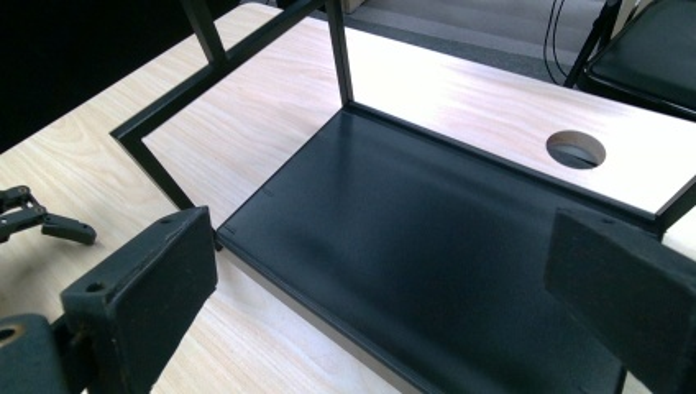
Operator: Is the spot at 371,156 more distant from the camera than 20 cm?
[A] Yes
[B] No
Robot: A
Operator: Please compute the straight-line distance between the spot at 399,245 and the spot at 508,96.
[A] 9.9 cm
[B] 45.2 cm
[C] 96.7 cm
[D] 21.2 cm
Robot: D
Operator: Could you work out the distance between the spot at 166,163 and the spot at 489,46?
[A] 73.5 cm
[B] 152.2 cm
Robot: B
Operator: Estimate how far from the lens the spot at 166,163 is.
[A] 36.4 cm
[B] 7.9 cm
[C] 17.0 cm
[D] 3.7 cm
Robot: A
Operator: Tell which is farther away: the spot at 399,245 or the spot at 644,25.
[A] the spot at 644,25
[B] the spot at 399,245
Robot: A
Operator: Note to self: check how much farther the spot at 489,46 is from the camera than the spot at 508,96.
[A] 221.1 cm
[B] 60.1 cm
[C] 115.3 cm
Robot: C
